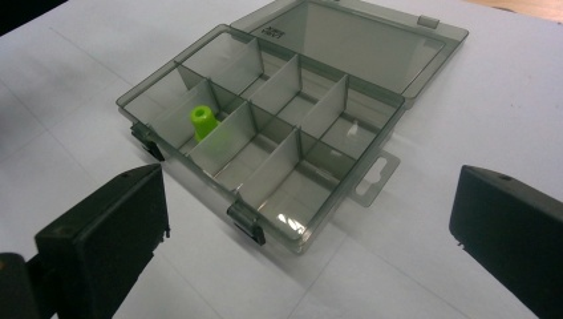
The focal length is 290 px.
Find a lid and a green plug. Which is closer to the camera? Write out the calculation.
Lid: pixel (388, 45), depth ≈ 29.8 cm
Green plug: pixel (203, 121), depth ≈ 22.2 cm
Depths: 22.2 < 29.8
Closer to the camera: green plug
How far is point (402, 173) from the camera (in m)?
0.218
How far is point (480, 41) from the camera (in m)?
0.284
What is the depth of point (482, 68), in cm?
26.5
